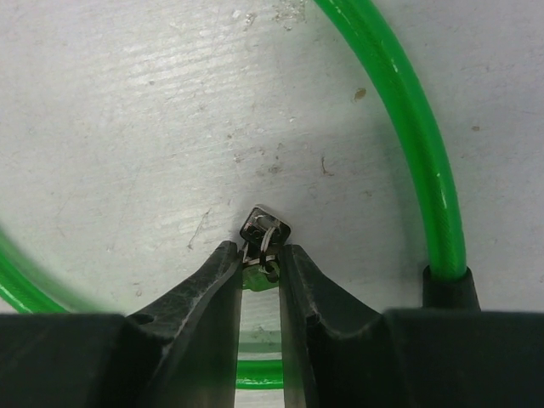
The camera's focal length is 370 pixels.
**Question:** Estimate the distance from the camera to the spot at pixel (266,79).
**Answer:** Looking through the camera, the spot at pixel (266,79) is about 13.1 cm away.

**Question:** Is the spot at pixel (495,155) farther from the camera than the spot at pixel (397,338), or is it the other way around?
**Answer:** Of the spot at pixel (495,155) and the spot at pixel (397,338), the one farther from the camera is the spot at pixel (495,155).

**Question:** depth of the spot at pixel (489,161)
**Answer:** The spot at pixel (489,161) is at a depth of 13.4 cm.

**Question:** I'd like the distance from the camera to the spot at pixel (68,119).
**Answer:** Looking through the camera, the spot at pixel (68,119) is about 14.2 cm away.

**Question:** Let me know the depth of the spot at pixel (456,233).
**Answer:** From the viewpoint of this photo, the spot at pixel (456,233) is 13.0 cm away.

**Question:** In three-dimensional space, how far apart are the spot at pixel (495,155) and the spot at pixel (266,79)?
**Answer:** Straight-line distance, the spot at pixel (495,155) to the spot at pixel (266,79): 8.7 cm.

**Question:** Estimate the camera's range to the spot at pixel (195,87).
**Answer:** The spot at pixel (195,87) appears at a camera distance of 13.4 cm.

